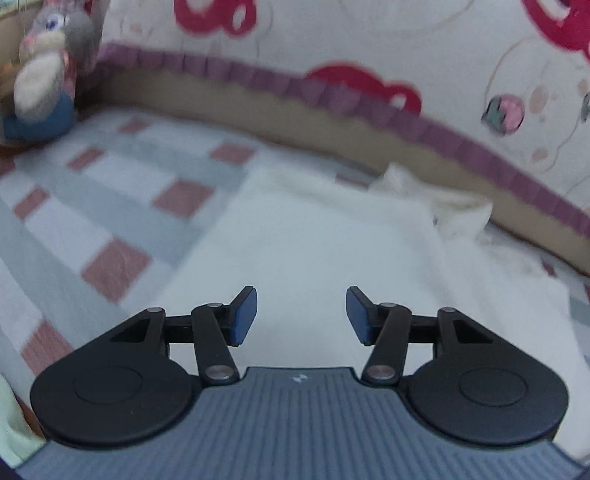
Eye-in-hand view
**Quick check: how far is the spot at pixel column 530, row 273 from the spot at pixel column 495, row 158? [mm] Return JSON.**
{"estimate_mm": 198}

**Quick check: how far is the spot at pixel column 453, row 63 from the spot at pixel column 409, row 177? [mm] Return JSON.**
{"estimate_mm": 198}

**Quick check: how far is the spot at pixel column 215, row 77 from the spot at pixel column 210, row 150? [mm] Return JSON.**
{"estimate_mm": 174}

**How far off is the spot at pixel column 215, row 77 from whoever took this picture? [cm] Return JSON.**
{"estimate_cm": 44.8}

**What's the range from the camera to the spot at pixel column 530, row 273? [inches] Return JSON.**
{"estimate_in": 11.3}

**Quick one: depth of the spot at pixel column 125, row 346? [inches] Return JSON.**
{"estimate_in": 2.5}

